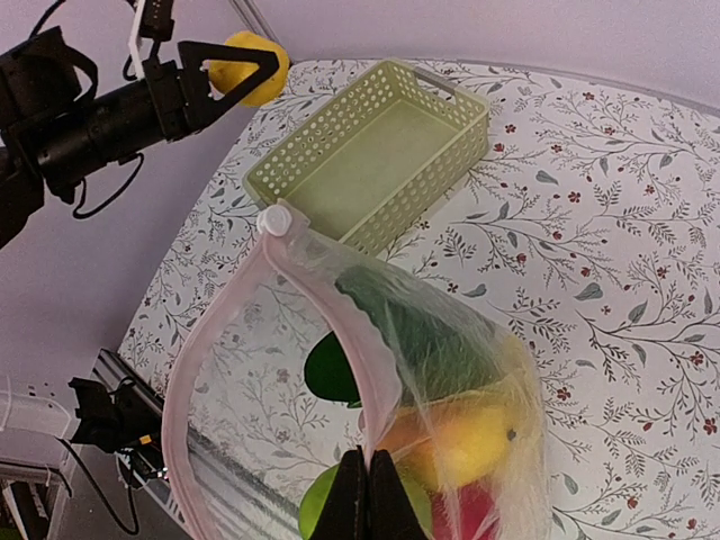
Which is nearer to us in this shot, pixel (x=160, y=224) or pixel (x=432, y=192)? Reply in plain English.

Of the two, pixel (x=160, y=224) and pixel (x=432, y=192), the one nearest the camera is pixel (x=432, y=192).

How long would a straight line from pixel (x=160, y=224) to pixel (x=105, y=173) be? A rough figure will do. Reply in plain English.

distance from pixel (x=160, y=224) to pixel (x=105, y=173) is roughly 16 centimeters

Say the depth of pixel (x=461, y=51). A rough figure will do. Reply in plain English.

Seen from the camera, pixel (x=461, y=51) lies at a depth of 58 centimeters.

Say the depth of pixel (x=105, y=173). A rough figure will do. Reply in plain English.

The camera's distance to pixel (x=105, y=173) comes out to 54 centimeters.

